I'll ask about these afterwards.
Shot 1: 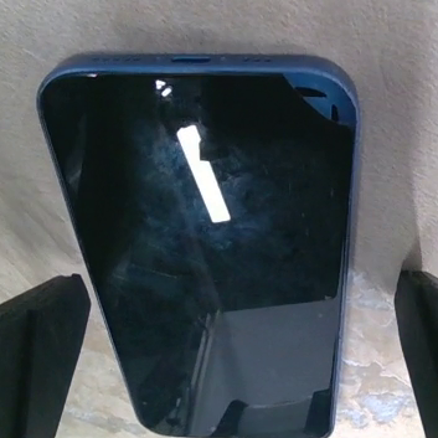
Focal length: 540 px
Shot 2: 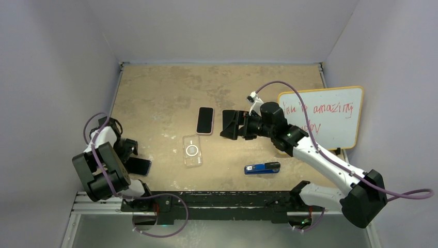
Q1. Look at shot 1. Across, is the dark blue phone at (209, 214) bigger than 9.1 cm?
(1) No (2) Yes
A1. 1

